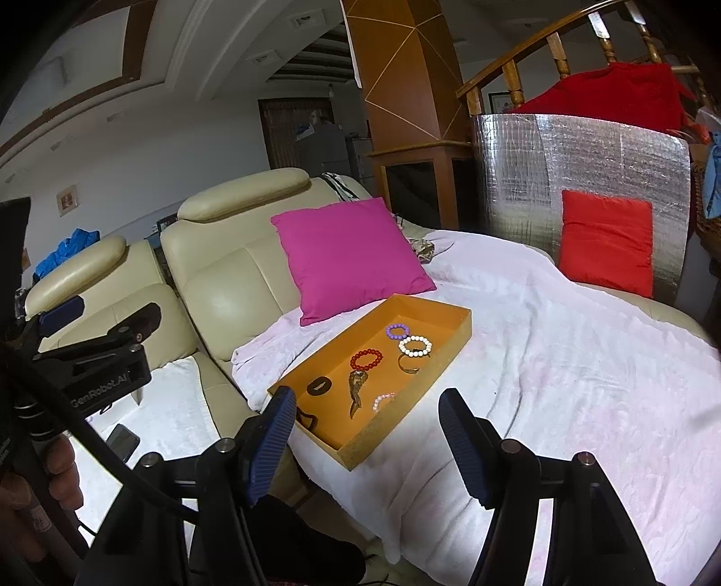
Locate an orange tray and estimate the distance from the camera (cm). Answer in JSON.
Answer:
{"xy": [455, 331], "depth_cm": 47.6}

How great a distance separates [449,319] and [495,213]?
862mm

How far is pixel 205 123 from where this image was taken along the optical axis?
2.970 m

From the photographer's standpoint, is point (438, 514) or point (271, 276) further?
point (271, 276)

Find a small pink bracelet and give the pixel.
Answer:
[382, 401]

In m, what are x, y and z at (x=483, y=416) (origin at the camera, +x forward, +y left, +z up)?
(0.374, -0.180, -0.151)

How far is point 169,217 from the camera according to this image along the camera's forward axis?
7.149 ft

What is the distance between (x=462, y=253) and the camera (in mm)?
843

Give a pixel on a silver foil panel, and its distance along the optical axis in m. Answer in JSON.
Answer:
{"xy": [563, 162], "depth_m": 0.762}

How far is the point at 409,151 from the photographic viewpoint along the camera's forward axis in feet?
3.406

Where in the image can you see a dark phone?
(122, 440)

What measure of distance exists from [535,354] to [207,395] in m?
0.703

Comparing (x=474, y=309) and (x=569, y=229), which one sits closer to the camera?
(x=474, y=309)

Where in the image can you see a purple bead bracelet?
(397,332)

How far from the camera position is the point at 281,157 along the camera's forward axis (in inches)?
159.68

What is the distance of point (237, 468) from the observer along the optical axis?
7.3cm

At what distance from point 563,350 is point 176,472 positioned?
0.588m

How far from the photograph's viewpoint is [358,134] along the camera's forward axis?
178.51 inches

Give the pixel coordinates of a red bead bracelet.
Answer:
(366, 359)

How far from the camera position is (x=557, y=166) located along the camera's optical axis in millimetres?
792

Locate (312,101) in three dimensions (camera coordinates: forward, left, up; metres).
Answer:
(3.978, 0.994, 4.069)

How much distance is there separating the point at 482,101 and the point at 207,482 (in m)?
1.488

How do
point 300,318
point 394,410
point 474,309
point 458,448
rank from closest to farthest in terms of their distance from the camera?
1. point 458,448
2. point 394,410
3. point 474,309
4. point 300,318
